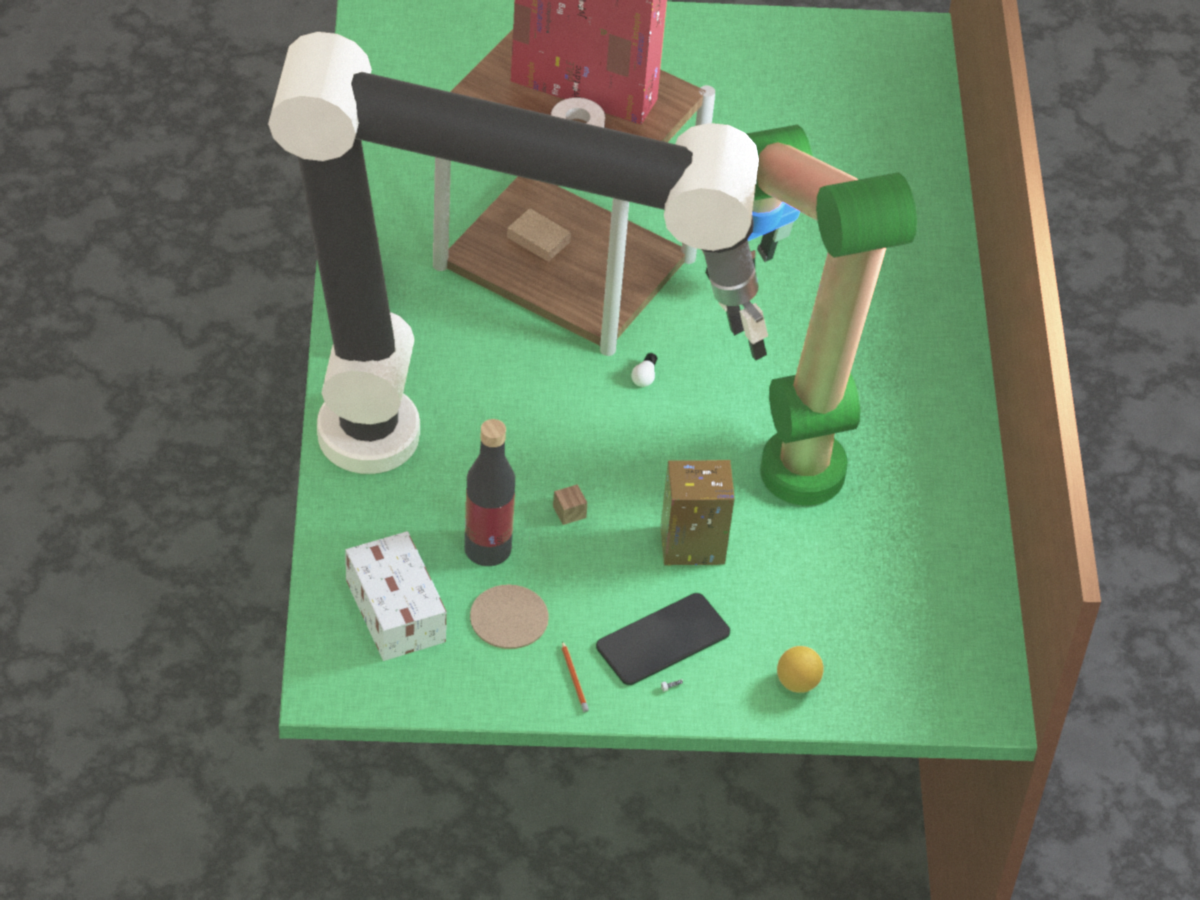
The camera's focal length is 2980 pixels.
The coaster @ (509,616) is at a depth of 3.69 m.
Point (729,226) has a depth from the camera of 3.43 m.
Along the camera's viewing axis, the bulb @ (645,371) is 3.93 m out.
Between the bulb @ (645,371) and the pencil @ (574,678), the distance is 0.49 m.
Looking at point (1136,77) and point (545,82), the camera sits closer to point (545,82).
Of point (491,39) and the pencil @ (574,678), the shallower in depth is the pencil @ (574,678).
